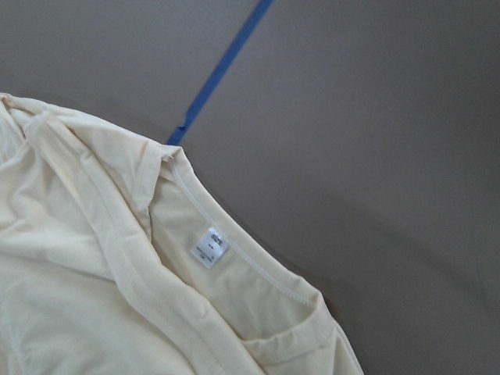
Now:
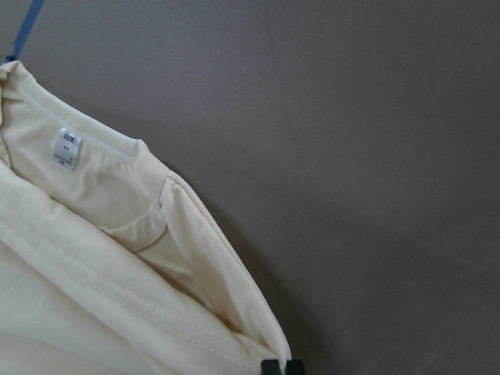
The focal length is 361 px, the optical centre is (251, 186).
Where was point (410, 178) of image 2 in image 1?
out of view
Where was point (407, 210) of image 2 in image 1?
out of view
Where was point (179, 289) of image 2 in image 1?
out of view
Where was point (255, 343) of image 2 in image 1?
out of view
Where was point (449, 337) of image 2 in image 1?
out of view
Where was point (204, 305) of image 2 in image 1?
out of view
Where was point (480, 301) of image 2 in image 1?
out of view
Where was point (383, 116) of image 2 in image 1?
out of view
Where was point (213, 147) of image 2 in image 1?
[392, 253]
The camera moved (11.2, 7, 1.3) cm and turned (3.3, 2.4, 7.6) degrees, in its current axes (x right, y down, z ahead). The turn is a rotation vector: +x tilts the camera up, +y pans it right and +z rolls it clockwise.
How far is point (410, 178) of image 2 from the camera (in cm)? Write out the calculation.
In image 1: out of view, so can't triangulate
Depth by eye ≈ 19.3 cm
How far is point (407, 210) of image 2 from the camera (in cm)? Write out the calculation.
In image 1: out of view, so can't triangulate
Depth by eye ≈ 19.2 cm
